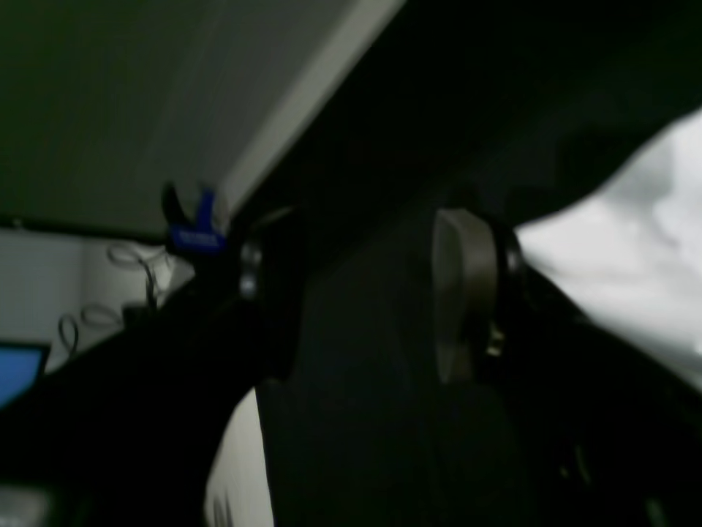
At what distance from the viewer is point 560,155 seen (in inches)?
7.55

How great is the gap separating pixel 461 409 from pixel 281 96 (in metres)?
0.358

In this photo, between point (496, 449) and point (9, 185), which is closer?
point (496, 449)

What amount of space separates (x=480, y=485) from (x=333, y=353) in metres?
0.151

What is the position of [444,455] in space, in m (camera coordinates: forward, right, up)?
(0.228, 0.055, -0.113)

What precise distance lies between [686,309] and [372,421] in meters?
0.202

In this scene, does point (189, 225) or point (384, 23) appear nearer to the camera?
point (384, 23)

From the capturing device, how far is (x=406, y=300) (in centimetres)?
26.7

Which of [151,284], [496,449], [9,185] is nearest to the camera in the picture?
[496,449]

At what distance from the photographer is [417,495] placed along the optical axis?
242 mm

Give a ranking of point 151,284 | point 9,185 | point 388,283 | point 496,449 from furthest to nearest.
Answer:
point 151,284
point 9,185
point 388,283
point 496,449

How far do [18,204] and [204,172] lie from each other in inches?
8.01

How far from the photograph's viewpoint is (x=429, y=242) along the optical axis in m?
0.254

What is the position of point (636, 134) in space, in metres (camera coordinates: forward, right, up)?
(0.165, 0.125, 0.056)

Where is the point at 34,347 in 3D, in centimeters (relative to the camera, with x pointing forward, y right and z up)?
(63.1, -47.9, -12.8)

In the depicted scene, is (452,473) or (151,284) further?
(151,284)

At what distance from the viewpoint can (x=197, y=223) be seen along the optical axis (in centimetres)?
47.1

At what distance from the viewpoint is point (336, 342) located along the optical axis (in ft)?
1.066

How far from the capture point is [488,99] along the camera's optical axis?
22.9 cm

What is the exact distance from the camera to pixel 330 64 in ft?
1.200

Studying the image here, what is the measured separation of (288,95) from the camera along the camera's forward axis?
0.425 m

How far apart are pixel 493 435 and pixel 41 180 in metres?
0.512

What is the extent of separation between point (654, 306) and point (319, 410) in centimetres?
25.9
